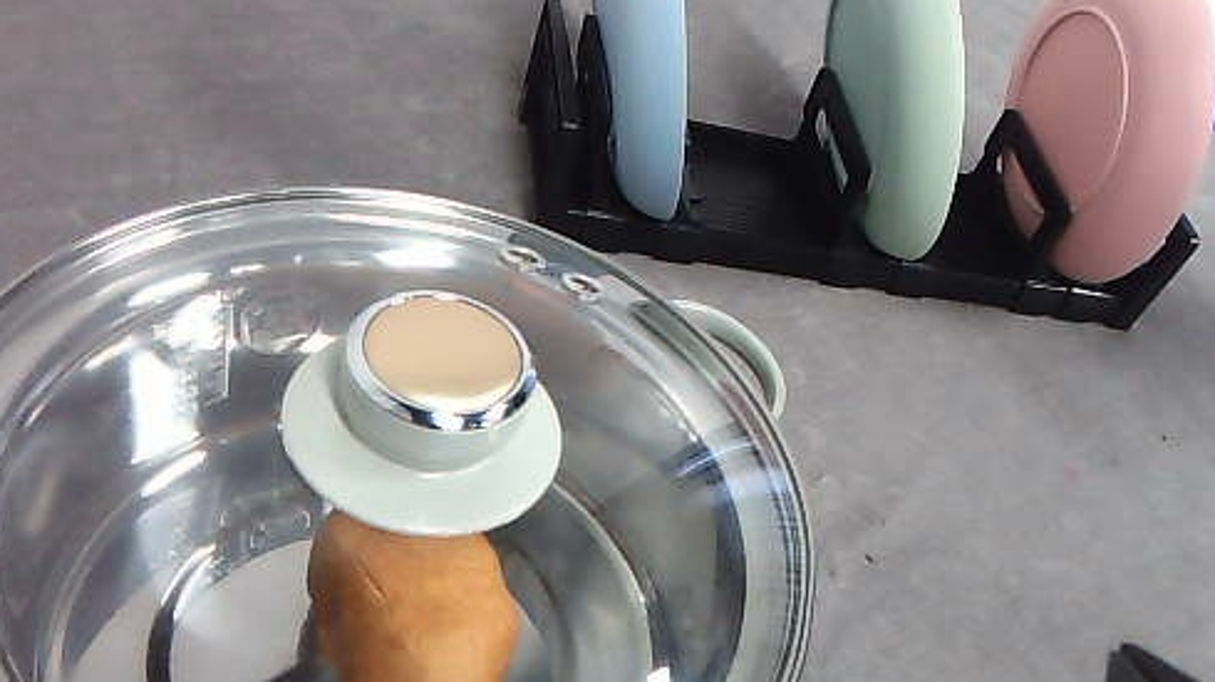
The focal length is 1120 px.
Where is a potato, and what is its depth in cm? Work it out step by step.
Pixel: (412, 643)
Edge pixels: (315, 628), (511, 657)
Size in pixels = √((511 − 315)² + (657 − 628)²) = 198 px
Physical size ≈ 6.1 cm
Distance = focal length × physical size ÷ size in pixels = 1120 × 6.1 ÷ 198 = 34.5 cm
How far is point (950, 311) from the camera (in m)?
0.71
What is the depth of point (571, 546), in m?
0.44
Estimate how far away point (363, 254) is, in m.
0.39
